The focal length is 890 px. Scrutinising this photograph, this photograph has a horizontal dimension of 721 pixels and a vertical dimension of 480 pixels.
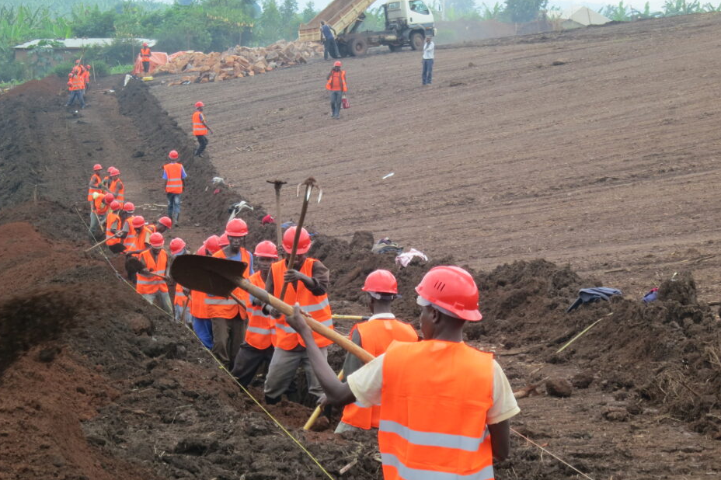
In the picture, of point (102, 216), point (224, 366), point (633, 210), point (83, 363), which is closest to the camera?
point (83, 363)

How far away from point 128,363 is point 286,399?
1635 millimetres

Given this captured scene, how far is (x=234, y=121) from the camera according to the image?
31.6 metres

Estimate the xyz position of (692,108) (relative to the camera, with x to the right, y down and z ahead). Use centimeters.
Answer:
(758, -301, 2039)

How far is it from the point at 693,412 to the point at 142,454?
4.44 m

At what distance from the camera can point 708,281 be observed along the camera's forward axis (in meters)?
11.1

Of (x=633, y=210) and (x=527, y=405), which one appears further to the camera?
(x=633, y=210)

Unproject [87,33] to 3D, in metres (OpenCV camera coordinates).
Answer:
(-19.00, -14.35, 61.48)

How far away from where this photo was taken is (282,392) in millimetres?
8556

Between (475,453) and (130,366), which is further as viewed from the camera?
(130,366)

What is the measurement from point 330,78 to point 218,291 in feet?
78.1

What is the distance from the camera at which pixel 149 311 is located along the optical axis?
11.2 m

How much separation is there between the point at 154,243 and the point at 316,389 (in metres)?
5.35

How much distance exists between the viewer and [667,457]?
22.1ft

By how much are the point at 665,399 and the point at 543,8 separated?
7414 centimetres

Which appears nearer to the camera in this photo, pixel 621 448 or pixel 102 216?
pixel 621 448

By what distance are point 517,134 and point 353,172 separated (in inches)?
165

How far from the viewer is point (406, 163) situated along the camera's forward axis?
2175cm

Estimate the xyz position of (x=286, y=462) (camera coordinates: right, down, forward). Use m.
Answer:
(-0.55, 1.64, 6.58)

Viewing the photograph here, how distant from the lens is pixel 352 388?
3856 mm

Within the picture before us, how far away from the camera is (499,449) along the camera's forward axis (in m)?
3.78

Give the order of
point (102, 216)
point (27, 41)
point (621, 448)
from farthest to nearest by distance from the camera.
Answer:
point (27, 41), point (102, 216), point (621, 448)

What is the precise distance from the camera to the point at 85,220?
2014 centimetres
